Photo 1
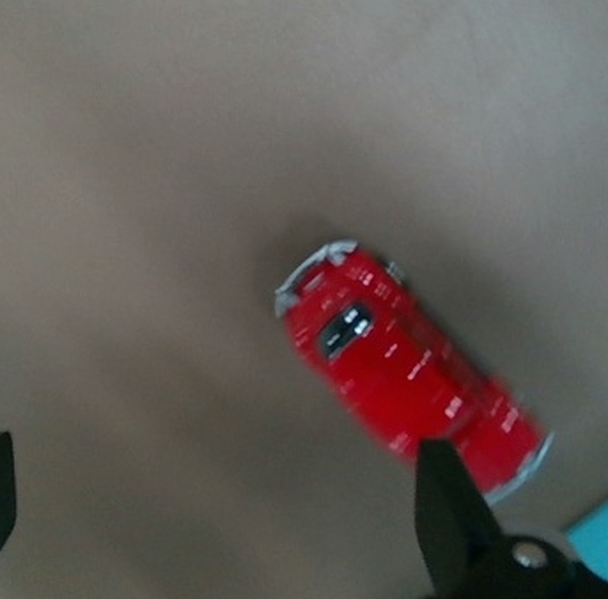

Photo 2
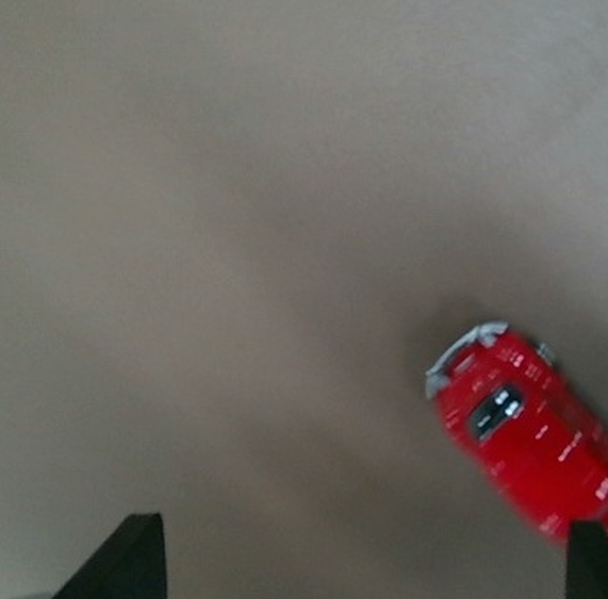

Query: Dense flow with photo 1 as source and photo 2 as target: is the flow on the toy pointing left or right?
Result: right
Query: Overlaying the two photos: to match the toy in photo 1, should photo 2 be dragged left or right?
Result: left
